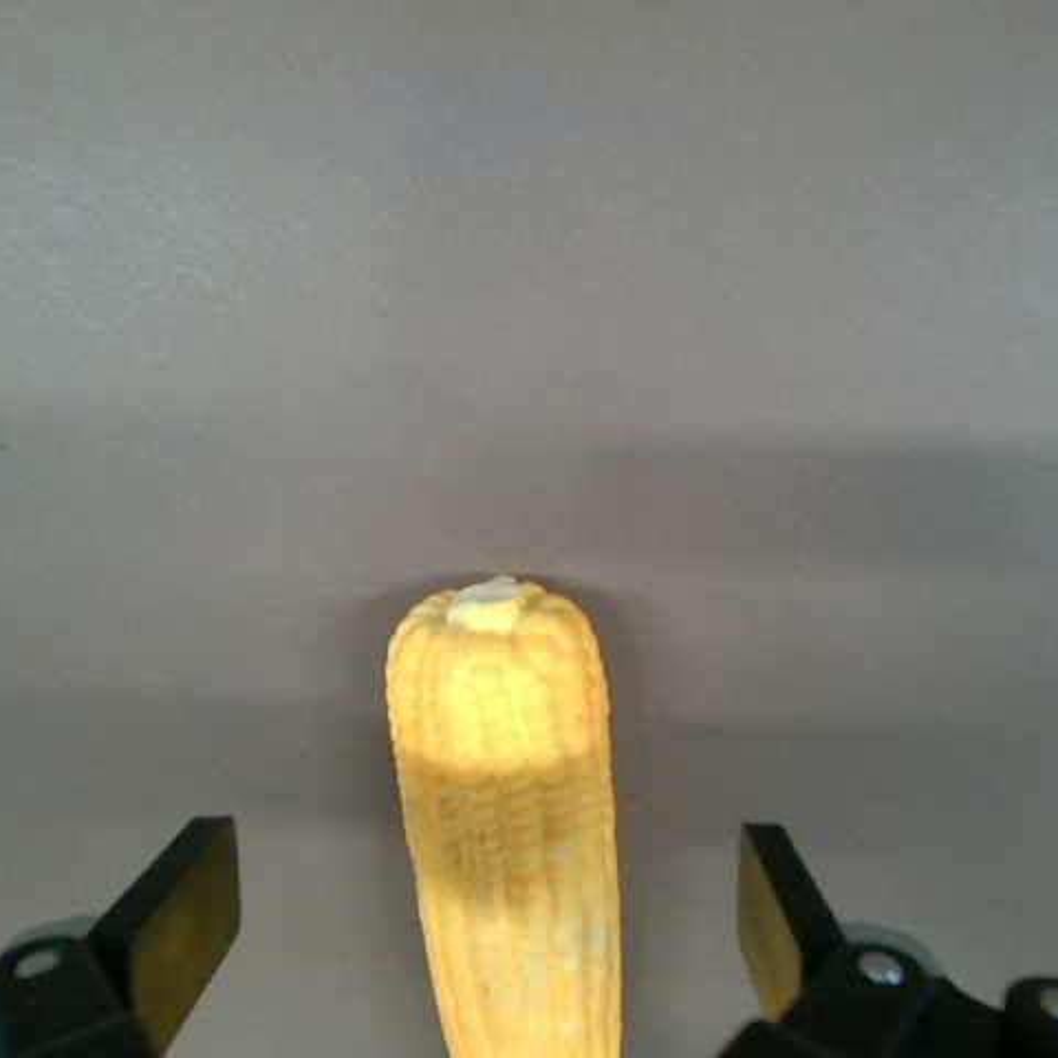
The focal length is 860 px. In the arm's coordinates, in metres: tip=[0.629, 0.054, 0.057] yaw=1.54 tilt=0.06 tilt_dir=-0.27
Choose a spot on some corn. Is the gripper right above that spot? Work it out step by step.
Corn: at (494, 673)
Going straight down, the gripper lands at: (501, 799)
Error right in the image ~ -0.001 m
Error up in the image ~ 0.027 m
Image right, in the arm's axes = (cos(yaw), sin(yaw)) = (cos(1.54), sin(1.54)) = (0.031, 1.000)
Image up, in the arm's axes = (-sin(yaw), cos(yaw)) = (-1.000, 0.031)
Move = error right * image right + error up * image up = -0.001 * (0.031, 1.000) + 0.027 * (-1.000, 0.031) = (-0.027, 0.000) m
Goal = tip + move = (0.629, 0.054) + (-0.027, 0.000) = (0.602, 0.054) m
Distance to move = sqrt((-0.027)**2 + 0.000**2) = 0.027 m
Lined up (within 0.02 m)? 0.027 >= 0.02, so no
